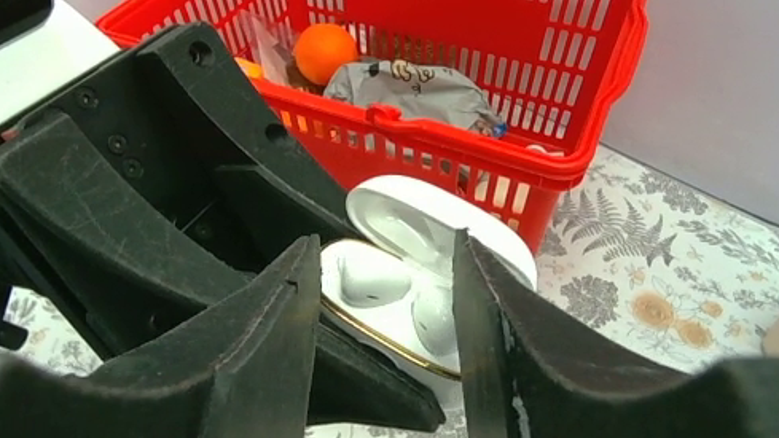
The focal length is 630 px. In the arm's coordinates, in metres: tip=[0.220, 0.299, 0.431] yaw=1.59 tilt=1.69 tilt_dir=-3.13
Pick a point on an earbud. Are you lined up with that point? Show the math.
Earbud: pixel (432, 306)
Where the gripper would land, going straight down: (389, 283)
Offset right in the picture ≈ 0.010 m
Offset up in the picture ≈ -0.007 m
Picture right, in the arm's axes = (cos(yaw), sin(yaw)) = (cos(1.59), sin(1.59)) = (-0.019, 1.000)
Picture up, in the arm's axes = (-sin(yaw), cos(yaw)) = (-1.000, -0.019)
Move = offset right · picture right + offset up · picture up = 0.010 · (-0.019, 1.000) + (-0.007) · (-1.000, -0.019) = (0.007, 0.010) m
Target = tip + move = (0.220, 0.299) + (0.007, 0.010) = (0.227, 0.309) m
Length of the move = √(0.007² + 0.010²) = 0.012 m
Lined up (within 0.02 m)? 0.012 < 0.02, so yes
